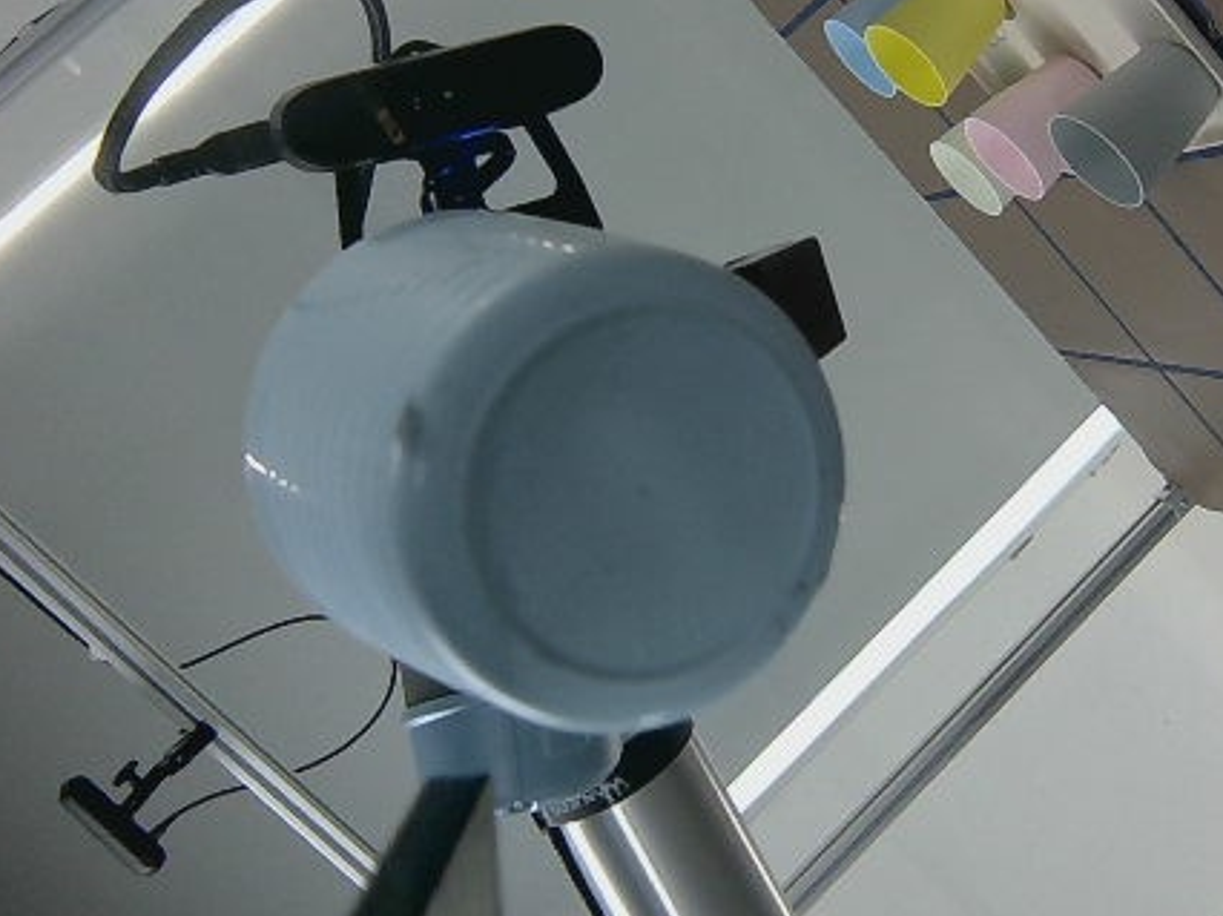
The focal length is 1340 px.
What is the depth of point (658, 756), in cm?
60.1
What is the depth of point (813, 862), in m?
1.515
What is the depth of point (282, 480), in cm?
26.4
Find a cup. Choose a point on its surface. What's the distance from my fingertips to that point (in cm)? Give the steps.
Where the fingertips would meet: pixel (896, 799), depth ≈ 16.0 cm
Cup: pixel (1121, 133), depth ≈ 79.1 cm
Forward = object depth − fingertip depth = 79.1 − 16.0 = 63.1 cm
Right of the fingertips ≈ 17.9 cm
Down from the fingertips ≈ -16.7 cm
Straight-line distance = √(forward² + right² + down²) = √(63.1² + 17.9² + (-16.7)²) = 67.7 cm
